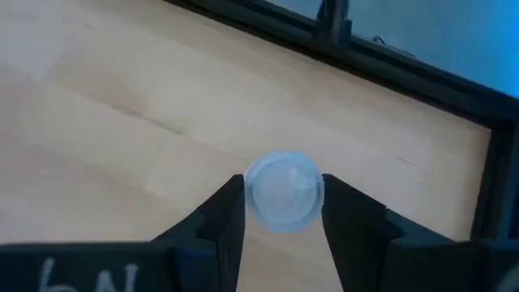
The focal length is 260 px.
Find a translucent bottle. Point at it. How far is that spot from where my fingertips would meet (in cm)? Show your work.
Where the fingertips would meet: at (284, 191), depth ≈ 10.9 cm
Translucent bottle: at (283, 192), depth ≈ 10.4 cm
Forward = object depth - fingertip depth = 10.4 - 10.9 = -0.5 cm
Right of the fingertips ≈ -0.1 cm
Down from the fingertips ≈ 0.0 cm
Total distance = √(forward² + right² + down²) = √((-0.5)² + (-0.1)² + 0.0²) = 0.5 cm
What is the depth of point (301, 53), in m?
0.22
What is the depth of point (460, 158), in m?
0.21
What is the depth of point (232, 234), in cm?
7.8
